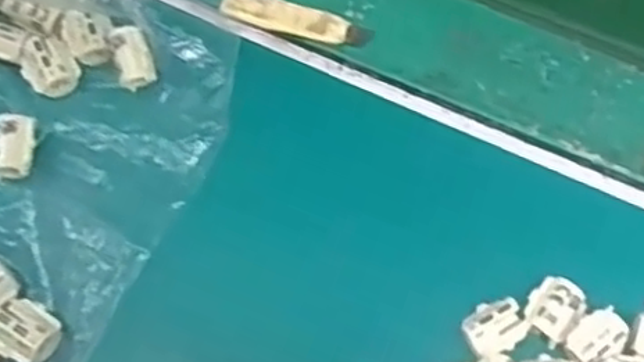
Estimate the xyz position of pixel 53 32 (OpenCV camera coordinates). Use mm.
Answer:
(-102, -57, 358)

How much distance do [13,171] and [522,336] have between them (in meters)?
0.196

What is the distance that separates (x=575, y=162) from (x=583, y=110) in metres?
0.023

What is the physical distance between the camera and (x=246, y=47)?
34.5 centimetres

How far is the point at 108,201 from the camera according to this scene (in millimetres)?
337

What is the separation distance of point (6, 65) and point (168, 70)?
6.2 centimetres

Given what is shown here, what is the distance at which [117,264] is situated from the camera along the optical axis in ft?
1.070

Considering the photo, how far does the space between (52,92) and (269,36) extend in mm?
86

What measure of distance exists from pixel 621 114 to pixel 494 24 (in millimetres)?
64

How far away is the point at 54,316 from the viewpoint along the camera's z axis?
0.331 meters

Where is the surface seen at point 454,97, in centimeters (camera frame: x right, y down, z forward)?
(5.4, -3.4, 35.4)

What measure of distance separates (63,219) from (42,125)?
3.9 cm

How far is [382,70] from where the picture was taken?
36.0cm

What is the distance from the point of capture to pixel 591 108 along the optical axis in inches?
13.74

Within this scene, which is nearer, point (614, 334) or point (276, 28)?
point (614, 334)

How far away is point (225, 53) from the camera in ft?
1.131

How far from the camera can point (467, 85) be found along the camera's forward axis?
1.165 ft

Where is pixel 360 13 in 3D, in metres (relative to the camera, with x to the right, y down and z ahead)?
(0.016, -0.070, 0.368)

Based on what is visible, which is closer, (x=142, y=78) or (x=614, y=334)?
(x=614, y=334)

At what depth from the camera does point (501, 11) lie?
1.201 ft

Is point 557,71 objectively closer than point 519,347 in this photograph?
No
